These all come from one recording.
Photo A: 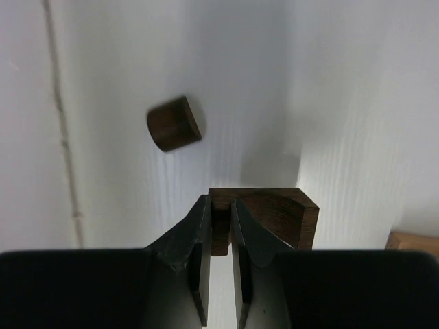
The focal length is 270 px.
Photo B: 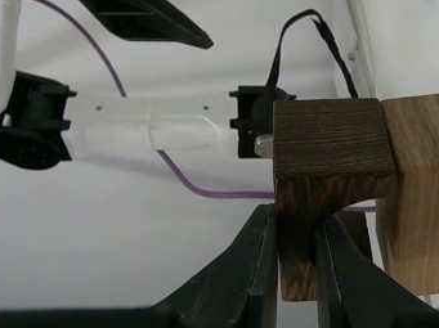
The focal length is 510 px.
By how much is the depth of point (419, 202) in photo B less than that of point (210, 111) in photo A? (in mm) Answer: 72 mm.
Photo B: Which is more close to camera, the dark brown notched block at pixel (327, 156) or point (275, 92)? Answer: The dark brown notched block at pixel (327, 156).
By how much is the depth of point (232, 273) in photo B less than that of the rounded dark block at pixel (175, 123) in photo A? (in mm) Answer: 90 mm.
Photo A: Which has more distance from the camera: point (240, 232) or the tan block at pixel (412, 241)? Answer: The tan block at pixel (412, 241).
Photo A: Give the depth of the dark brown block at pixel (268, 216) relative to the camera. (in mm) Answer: 166 mm.
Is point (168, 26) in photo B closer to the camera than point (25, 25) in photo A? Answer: No.
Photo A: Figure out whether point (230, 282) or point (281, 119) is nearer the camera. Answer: Point (281, 119).
